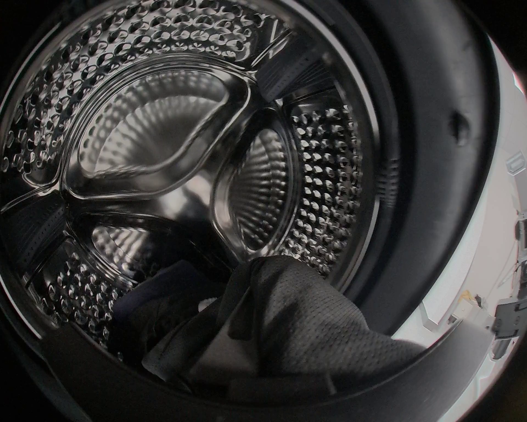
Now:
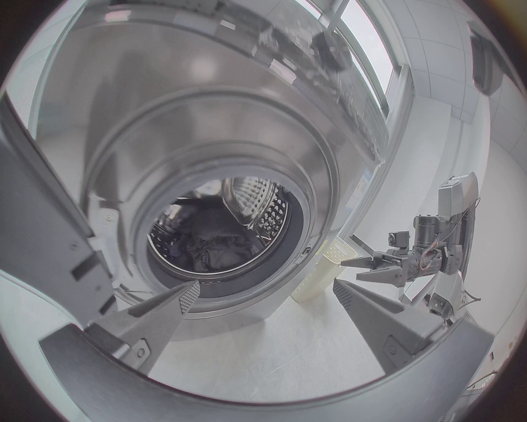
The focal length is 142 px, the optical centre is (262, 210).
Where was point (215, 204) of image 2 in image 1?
[200, 231]
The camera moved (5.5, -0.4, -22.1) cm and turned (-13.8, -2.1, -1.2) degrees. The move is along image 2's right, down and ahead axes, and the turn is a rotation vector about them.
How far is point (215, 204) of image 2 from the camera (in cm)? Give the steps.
Same point in image 1: (200, 231)
Lens distortion: small
Without the rotation = (200, 231) rotated by (13.8, 2.1, 1.2) degrees = (206, 195)
Disparity in x = 206 - 215 = -9 px, too small to triangulate
Depth ≈ 46.6 cm
